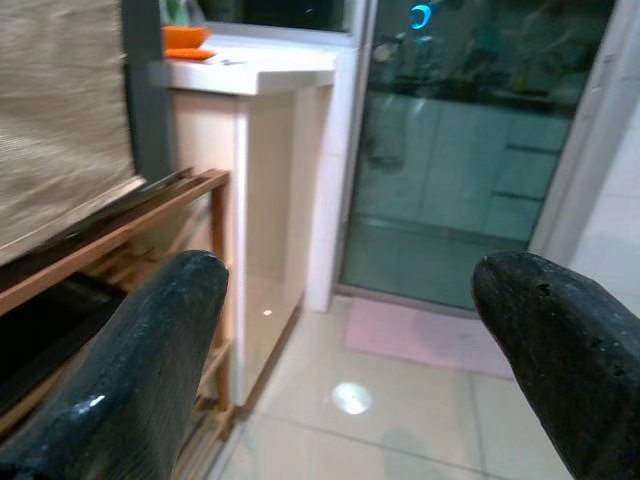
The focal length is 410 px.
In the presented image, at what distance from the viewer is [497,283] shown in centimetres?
8.7

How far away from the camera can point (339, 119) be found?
1111 millimetres

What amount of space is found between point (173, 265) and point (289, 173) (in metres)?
0.861

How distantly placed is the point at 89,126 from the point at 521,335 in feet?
1.352

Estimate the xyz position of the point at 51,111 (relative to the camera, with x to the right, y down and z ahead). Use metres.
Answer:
(-0.221, -0.105, 0.335)

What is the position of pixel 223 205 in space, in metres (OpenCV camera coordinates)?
(-0.163, -0.055, 0.702)

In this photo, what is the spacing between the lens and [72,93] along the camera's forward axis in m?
0.354

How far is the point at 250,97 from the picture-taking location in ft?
2.117

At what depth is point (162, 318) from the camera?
0.225 feet

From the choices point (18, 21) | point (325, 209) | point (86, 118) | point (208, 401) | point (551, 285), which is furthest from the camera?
point (325, 209)

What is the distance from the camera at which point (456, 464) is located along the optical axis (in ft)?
2.983

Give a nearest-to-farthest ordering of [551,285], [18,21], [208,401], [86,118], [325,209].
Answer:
[551,285] → [18,21] → [86,118] → [208,401] → [325,209]

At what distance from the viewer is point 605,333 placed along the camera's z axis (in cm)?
6.3

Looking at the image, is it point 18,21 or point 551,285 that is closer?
point 551,285

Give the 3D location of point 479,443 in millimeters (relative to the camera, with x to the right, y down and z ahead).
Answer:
(392, 497, 968)

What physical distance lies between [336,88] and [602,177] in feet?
2.368

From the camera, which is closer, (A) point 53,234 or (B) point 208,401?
(A) point 53,234

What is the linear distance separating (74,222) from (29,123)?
0.324ft

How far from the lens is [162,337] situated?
0.217 feet

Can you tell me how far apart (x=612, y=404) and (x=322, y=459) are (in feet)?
3.110

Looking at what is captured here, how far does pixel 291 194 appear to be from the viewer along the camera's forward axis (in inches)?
38.47

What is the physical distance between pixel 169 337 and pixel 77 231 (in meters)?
0.407

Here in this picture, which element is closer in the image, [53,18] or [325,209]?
[53,18]
